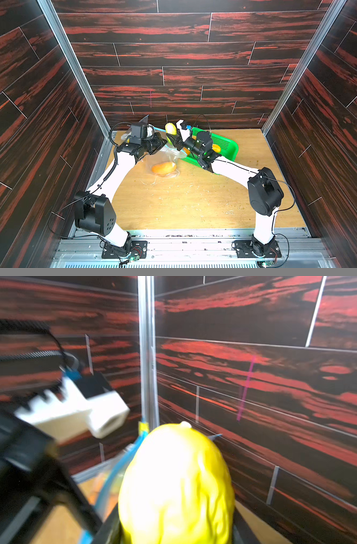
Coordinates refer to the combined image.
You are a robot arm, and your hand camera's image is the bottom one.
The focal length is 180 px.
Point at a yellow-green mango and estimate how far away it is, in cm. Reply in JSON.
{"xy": [176, 492], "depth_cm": 6.9}
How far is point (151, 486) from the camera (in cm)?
7.2
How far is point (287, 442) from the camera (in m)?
0.350
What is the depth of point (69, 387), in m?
0.146
